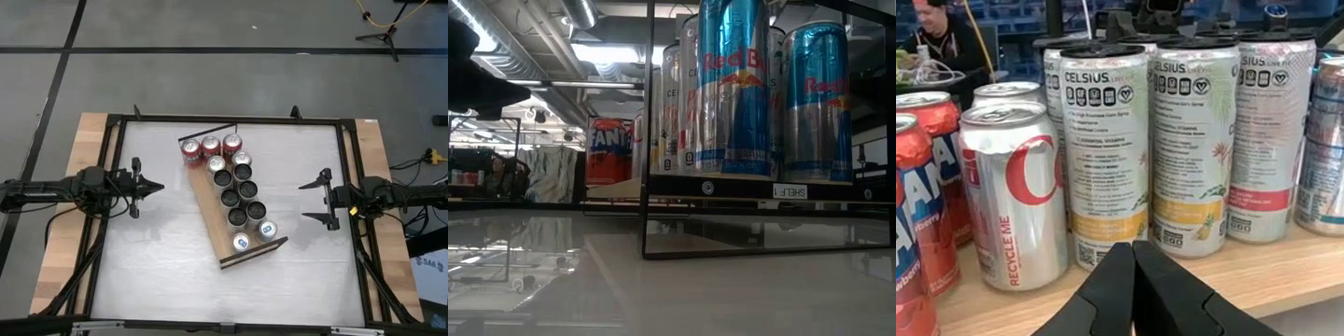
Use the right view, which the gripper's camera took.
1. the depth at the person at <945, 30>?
Close to 2.452 metres.
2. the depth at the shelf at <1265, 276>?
Close to 0.290 metres.
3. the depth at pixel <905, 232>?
Close to 0.194 metres.
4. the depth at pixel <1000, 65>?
Close to 3.193 metres.
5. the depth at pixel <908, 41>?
Close to 2.513 metres.
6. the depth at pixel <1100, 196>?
Close to 0.277 metres.
